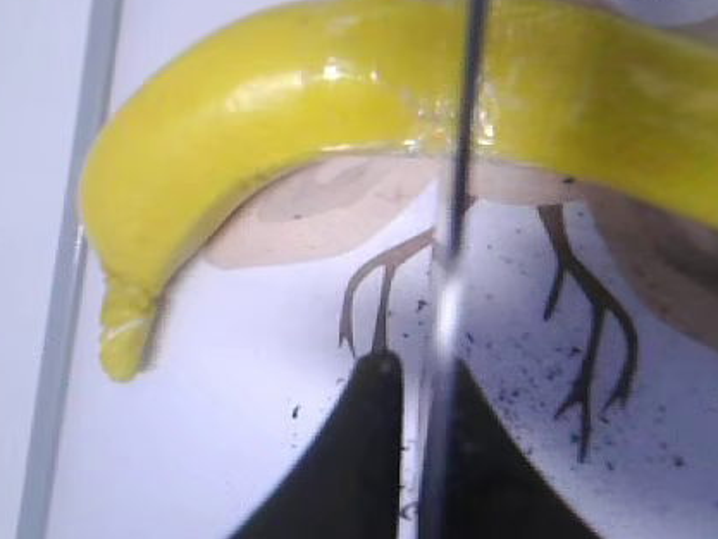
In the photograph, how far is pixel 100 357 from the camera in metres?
0.209

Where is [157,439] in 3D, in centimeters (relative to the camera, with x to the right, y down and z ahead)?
(-5.0, 4.2, 21.9)

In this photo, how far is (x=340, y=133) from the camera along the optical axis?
0.167 meters

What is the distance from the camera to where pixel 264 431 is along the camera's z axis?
212 mm

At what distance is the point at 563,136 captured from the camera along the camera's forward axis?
0.157m

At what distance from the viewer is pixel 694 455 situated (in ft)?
0.621

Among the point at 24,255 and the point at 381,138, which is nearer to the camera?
the point at 381,138

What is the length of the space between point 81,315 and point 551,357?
0.116m

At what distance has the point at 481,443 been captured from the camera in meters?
0.093

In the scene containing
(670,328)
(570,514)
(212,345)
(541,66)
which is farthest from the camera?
(212,345)

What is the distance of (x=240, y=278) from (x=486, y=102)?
8.0 centimetres

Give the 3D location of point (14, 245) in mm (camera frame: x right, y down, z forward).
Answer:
(-89, -7, 226)

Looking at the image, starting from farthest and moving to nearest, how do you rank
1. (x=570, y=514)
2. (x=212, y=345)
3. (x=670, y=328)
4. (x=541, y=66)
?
(x=212, y=345)
(x=670, y=328)
(x=541, y=66)
(x=570, y=514)

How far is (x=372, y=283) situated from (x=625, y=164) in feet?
0.224

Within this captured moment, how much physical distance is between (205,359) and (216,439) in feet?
0.066

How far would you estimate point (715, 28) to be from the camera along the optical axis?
17.6 cm

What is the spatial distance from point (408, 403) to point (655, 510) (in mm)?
110

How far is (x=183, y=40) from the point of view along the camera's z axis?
0.205m

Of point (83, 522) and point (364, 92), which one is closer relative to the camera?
point (364, 92)

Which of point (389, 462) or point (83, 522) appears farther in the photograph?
point (83, 522)

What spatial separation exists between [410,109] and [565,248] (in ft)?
0.172

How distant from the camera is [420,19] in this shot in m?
0.158

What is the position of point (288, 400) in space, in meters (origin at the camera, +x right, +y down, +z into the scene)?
(-0.017, 0.031, 0.209)
